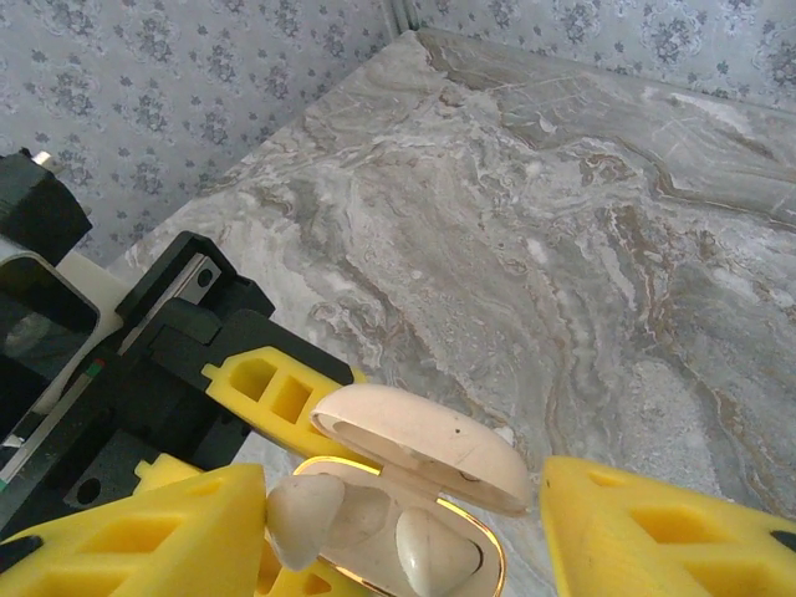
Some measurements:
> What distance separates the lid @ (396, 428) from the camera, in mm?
99 mm from the camera.
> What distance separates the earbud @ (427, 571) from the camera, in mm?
98 mm from the camera.
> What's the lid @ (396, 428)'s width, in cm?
roughly 1.6 cm
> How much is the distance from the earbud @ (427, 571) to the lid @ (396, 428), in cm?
Around 2.9 cm, point to point.
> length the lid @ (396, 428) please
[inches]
My estimate is 1.8 in.
